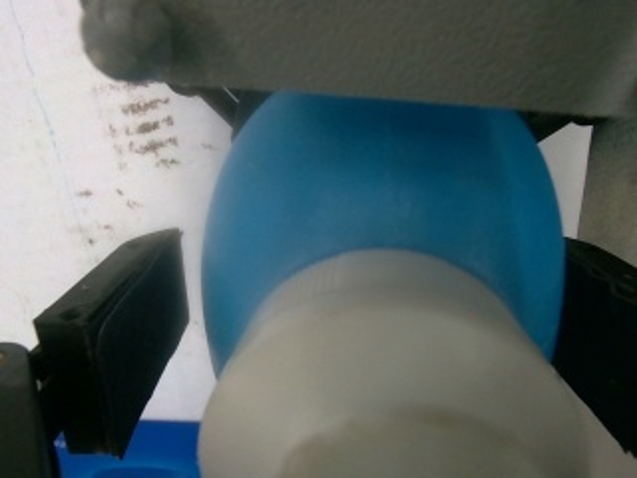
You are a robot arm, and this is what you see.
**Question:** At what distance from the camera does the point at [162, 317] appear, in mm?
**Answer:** 89 millimeters

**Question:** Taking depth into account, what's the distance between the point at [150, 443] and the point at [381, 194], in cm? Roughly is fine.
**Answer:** 31 centimeters

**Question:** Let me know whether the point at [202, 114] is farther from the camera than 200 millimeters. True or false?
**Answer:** True

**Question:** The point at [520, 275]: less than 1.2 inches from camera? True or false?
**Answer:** False

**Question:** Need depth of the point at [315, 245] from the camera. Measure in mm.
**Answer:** 73 millimeters

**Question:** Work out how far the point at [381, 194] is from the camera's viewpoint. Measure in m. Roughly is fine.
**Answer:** 0.07 meters

